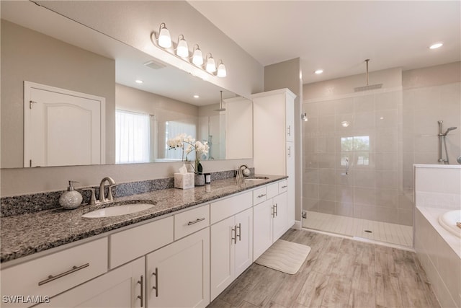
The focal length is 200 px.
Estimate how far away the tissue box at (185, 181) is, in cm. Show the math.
Opposite edges: (174, 180), (194, 180)
True size ~ 17.9 cm
Size in the image = 194 - 174 = 20 px
Depth = focal length * true size / size in the image = 200 * 17.9 / 20 = 179.0 cm
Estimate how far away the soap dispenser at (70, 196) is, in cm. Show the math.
Opposite edges: (70, 180), (70, 209)
True size ~ 16.0 cm
Size in the image = 209 - 180 = 29 px
Depth = focal length * true size / size in the image = 200 * 16.0 / 29 = 110.3 cm
